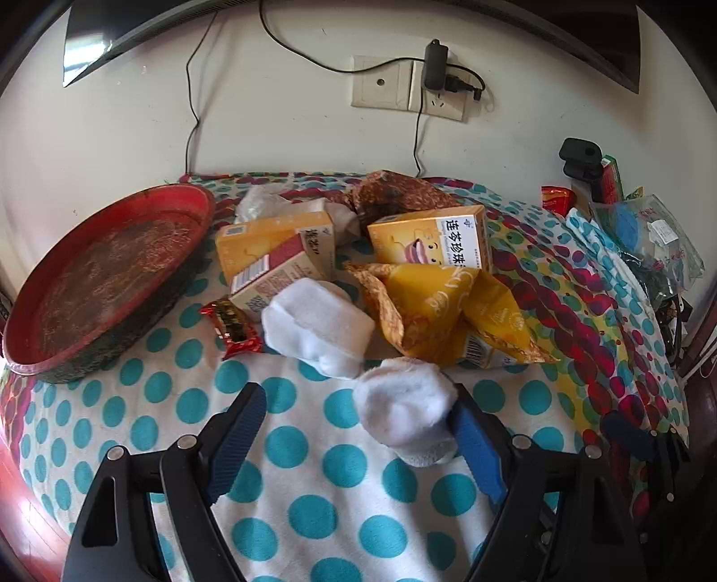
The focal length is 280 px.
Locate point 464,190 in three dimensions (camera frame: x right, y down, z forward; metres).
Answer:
(0.182, -0.195, 0.398)

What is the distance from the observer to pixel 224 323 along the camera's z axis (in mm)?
167

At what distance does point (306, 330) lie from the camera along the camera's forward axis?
0.141m

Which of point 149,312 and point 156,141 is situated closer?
point 149,312

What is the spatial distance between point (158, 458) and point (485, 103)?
50.9cm

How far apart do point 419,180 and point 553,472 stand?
10.13 inches

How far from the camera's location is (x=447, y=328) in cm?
14.2

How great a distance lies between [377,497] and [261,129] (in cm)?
47.4

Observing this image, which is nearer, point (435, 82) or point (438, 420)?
point (438, 420)

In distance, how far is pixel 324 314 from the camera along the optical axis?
142 mm

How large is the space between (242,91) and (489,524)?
0.553 m

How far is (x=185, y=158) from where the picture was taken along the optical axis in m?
0.375

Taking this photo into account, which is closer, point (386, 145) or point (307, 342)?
point (307, 342)

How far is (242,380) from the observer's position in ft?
0.519

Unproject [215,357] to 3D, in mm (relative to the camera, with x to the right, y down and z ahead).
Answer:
(-94, 33, 168)

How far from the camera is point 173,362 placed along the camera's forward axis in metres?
0.162

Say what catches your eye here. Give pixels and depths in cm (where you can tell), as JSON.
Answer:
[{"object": "red candy wrapper", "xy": [233, 329], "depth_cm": 16.6}, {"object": "red round tray", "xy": [108, 277]}, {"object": "white sock", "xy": [406, 410], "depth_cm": 10.2}, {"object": "crumpled yellow wrapper", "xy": [448, 313], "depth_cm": 13.6}]

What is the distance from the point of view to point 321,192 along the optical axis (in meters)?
0.349
